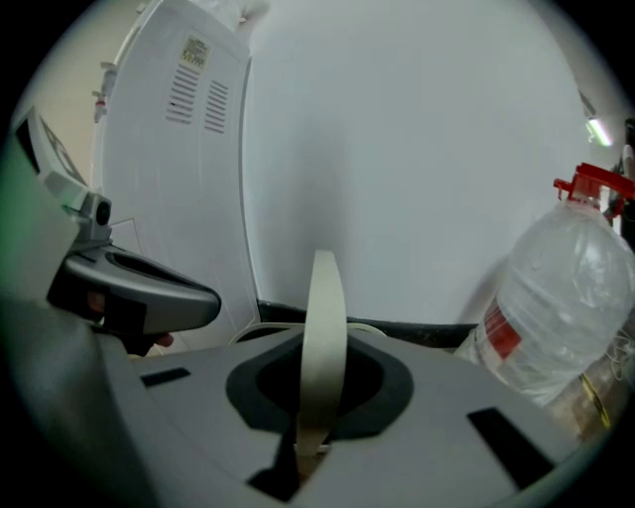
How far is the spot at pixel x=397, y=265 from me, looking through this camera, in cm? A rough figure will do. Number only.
32
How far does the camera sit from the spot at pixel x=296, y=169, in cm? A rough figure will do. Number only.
30
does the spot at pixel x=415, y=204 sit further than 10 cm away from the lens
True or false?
true
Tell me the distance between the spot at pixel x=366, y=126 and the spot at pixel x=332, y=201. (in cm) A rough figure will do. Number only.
17
